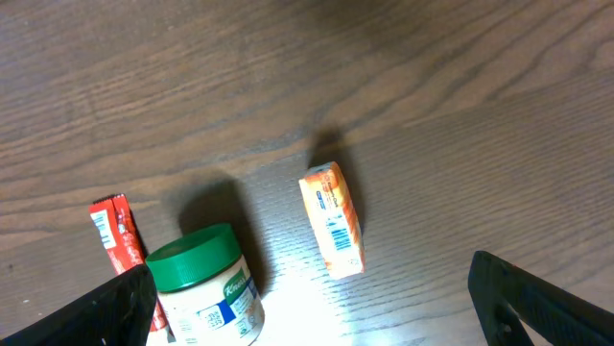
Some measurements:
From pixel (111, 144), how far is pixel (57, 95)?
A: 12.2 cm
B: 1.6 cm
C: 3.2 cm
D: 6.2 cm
D: 6.2 cm

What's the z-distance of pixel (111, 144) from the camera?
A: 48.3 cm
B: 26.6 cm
B: 26.6 cm

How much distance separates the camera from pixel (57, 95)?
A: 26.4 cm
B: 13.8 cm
A: 26.4 cm

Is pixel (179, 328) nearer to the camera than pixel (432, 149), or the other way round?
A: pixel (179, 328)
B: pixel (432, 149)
A: pixel (179, 328)

